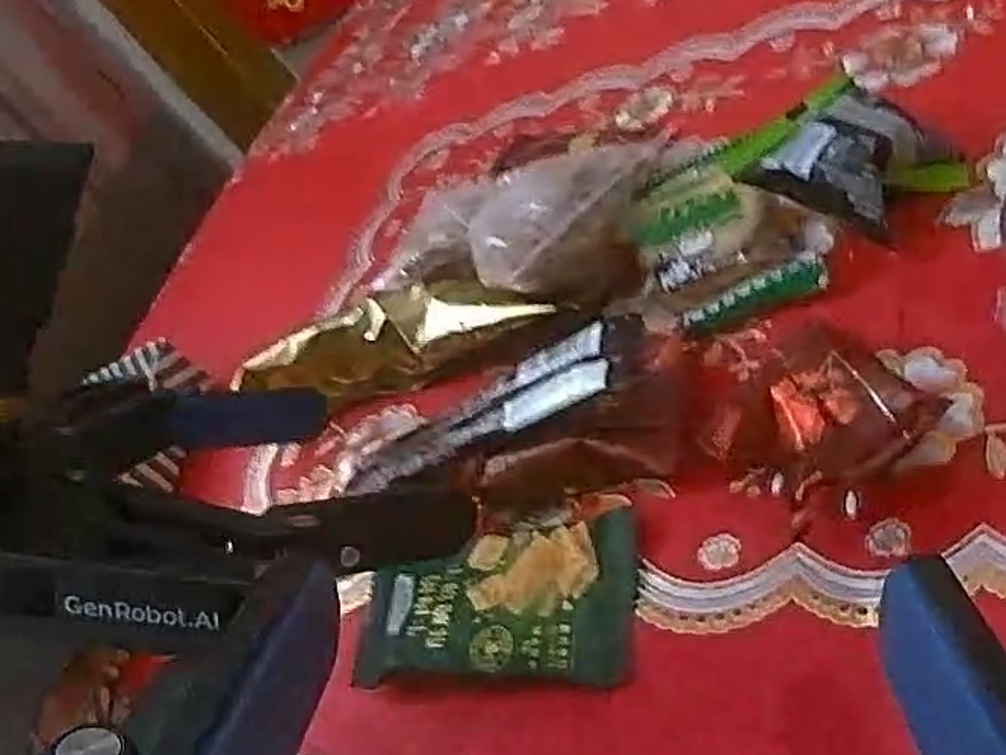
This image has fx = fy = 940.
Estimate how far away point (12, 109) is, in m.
0.698
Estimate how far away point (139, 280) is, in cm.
80.9
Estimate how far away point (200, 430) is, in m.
0.270
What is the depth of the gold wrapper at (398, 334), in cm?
36.7
